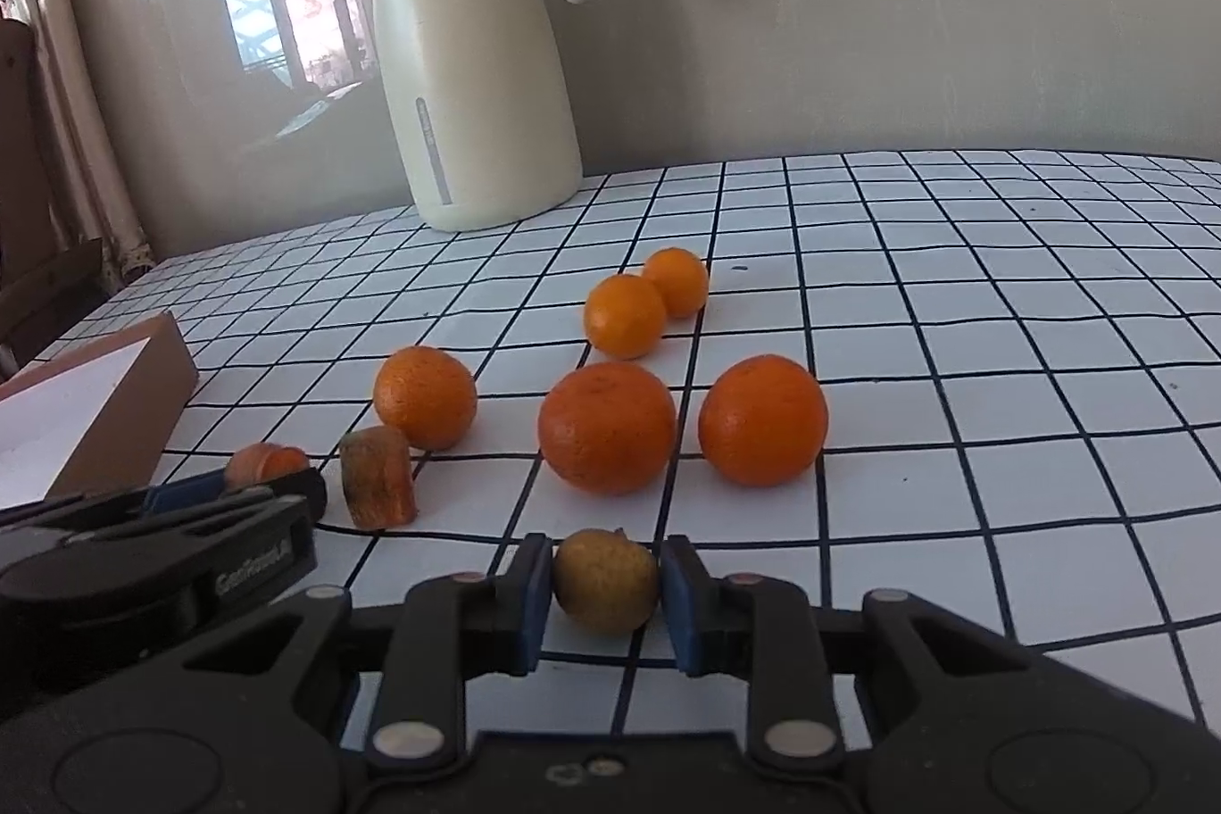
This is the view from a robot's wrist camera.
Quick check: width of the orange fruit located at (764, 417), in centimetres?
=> Somewhere near 3.9 centimetres.
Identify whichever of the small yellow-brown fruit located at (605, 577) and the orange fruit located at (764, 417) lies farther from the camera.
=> The orange fruit is more distant.
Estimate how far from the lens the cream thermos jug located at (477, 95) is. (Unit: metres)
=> It's about 0.416 metres away.
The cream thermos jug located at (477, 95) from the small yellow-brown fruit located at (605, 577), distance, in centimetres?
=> About 38.4 centimetres, straight-line.
